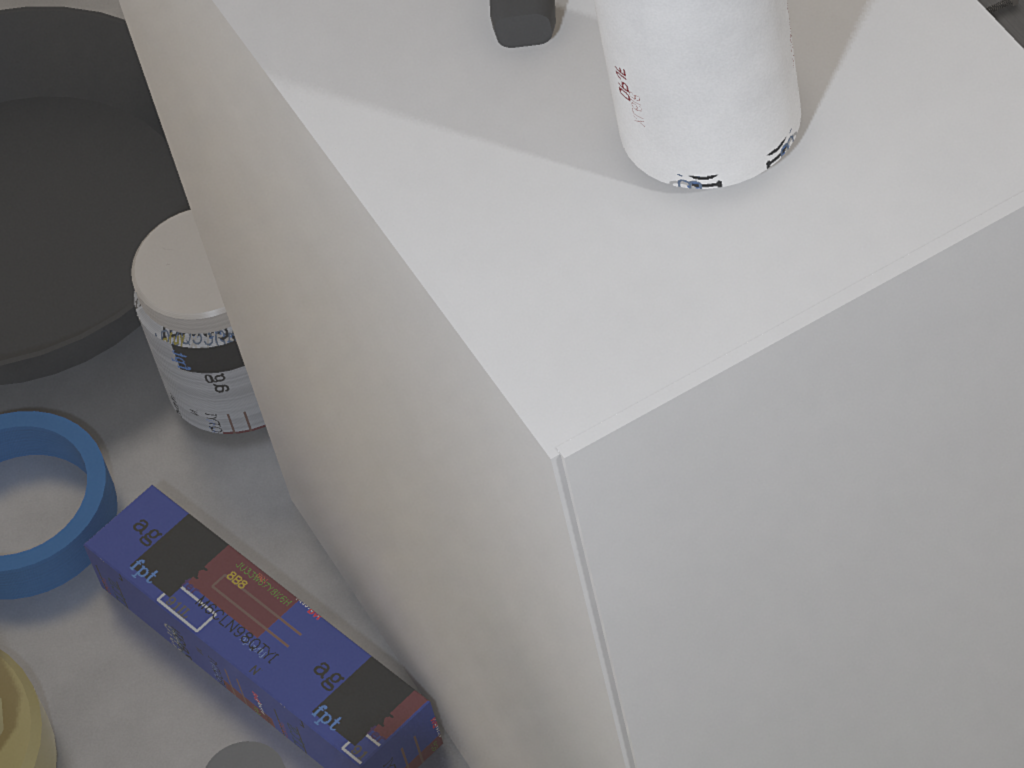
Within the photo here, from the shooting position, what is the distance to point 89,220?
1850 millimetres

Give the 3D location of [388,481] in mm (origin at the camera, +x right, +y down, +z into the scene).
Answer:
(-49, 39, 1431)

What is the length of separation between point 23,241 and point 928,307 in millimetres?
790

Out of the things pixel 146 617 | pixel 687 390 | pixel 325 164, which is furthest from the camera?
pixel 146 617

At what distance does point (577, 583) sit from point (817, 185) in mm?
152

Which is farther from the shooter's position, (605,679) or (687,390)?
(605,679)

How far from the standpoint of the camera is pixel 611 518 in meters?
1.151

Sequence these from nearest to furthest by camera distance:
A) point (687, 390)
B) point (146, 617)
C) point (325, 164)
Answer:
1. point (687, 390)
2. point (325, 164)
3. point (146, 617)

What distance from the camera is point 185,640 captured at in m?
1.664

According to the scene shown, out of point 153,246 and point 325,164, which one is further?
point 153,246

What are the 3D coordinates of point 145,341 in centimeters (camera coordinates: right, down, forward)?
(-18.4, -2.1, 180.1)

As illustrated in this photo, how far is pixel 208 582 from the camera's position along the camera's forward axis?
1.660 m

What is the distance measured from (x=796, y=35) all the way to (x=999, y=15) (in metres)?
0.224

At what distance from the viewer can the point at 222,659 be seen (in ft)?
5.372

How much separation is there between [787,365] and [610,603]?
0.342ft

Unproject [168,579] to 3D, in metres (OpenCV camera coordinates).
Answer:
(-0.159, 0.090, 1.664)

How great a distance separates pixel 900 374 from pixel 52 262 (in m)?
0.754

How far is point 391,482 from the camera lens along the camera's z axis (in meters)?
1.425

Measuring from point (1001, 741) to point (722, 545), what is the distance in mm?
240

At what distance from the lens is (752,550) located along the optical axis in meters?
1.205

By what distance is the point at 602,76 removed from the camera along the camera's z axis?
121.0 cm

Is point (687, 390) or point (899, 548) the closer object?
point (687, 390)

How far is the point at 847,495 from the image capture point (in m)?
1.212
